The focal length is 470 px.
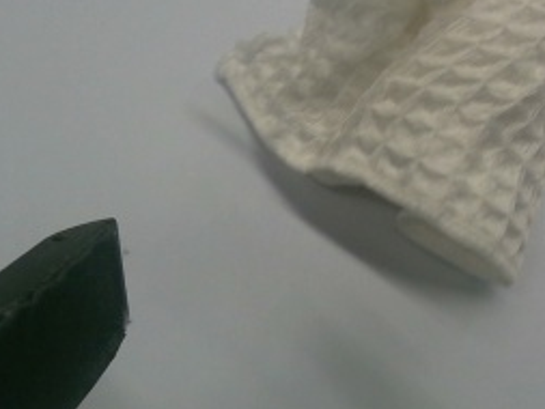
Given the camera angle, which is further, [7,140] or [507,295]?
[7,140]

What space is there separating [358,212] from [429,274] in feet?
0.120

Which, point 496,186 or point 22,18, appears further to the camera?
point 22,18

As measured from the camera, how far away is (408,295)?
0.168 meters

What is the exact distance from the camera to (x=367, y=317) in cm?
16.4

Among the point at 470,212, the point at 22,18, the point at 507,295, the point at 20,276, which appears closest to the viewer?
the point at 20,276

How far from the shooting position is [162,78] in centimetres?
22.3

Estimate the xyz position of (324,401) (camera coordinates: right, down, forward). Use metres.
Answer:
(0.017, 0.064, 0.152)

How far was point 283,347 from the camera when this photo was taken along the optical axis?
0.527 ft

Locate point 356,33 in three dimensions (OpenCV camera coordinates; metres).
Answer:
(0.032, -0.065, 0.175)

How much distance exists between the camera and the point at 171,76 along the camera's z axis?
0.735ft

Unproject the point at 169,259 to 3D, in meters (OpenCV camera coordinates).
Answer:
(-0.038, 0.020, 0.178)

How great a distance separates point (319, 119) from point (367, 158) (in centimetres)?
4.4

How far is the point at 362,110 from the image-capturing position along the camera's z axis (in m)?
0.162

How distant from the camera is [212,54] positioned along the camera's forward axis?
0.231 meters

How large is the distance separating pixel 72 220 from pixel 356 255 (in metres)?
0.110

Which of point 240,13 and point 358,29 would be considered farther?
point 240,13

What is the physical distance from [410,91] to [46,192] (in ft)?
0.476

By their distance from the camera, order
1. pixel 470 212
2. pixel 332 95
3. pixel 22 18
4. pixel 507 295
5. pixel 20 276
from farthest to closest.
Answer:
1. pixel 22 18
2. pixel 332 95
3. pixel 507 295
4. pixel 470 212
5. pixel 20 276

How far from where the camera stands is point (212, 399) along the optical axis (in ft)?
0.503

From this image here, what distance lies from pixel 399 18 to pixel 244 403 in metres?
0.144

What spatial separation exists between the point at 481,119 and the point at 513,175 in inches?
0.91

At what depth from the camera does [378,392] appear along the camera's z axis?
152 millimetres
